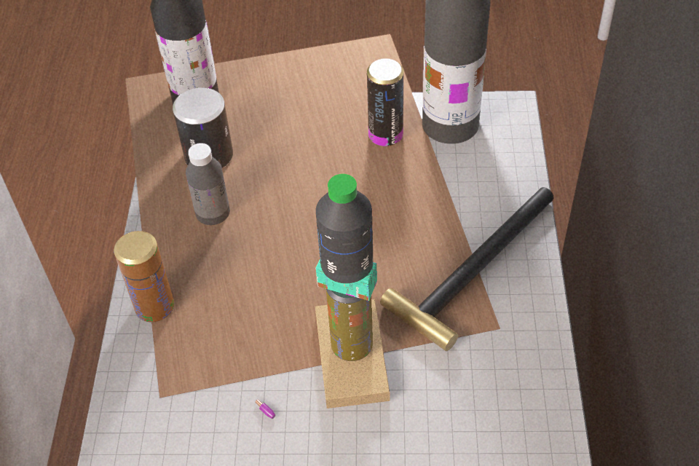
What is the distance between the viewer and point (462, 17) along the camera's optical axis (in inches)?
52.16

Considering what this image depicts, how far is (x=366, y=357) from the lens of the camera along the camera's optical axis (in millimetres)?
1246

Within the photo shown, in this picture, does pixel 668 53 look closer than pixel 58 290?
Yes

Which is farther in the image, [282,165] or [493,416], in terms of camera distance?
[282,165]

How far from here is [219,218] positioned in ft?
4.65

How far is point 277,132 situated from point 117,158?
1090 millimetres

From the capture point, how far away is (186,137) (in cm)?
143.3

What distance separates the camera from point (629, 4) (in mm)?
1371

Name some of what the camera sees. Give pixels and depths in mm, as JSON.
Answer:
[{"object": "plug", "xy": [266, 409], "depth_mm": 1221}, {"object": "can", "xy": [349, 325], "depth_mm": 1177}]

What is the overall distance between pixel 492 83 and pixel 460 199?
127.3 centimetres

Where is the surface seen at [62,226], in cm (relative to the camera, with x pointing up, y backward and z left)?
(1.7, -238.0, 68.8)

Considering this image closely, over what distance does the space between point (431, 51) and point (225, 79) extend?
389 millimetres

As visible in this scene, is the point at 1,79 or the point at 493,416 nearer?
the point at 493,416

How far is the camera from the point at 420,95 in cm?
157.7

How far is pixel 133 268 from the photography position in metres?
1.22

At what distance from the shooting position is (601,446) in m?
1.58

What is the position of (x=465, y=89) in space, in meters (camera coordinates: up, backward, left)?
(0.206, -1.424, -0.166)

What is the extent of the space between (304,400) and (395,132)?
453 millimetres
